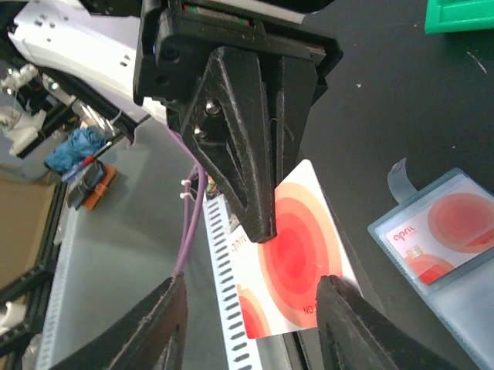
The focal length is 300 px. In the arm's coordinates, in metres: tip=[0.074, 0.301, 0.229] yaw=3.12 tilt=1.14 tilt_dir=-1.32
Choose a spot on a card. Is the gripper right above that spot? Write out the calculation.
Card: at (279, 271)
Spot straight below the gripper: (289, 309)
Offset right in the image: about -0.003 m
Offset up in the image: about 0.015 m
Image right, in the arm's axes = (cos(yaw), sin(yaw)) = (cos(3.12), sin(3.12)) = (-1.000, 0.022)
Image up, in the arm's axes = (-sin(yaw), cos(yaw)) = (-0.022, -1.000)
Move = offset right * image right + offset up * image up = -0.003 * (-1.000, 0.022) + 0.015 * (-0.022, -1.000) = (0.003, -0.015) m
Target = tip + move = (0.074, 0.301) + (0.003, -0.015) = (0.077, 0.286) m
Distance to move = sqrt(0.003^2 + (-0.015)^2) = 0.015 m
Lined up (within 0.02 m)? 0.015 < 0.02, so yes
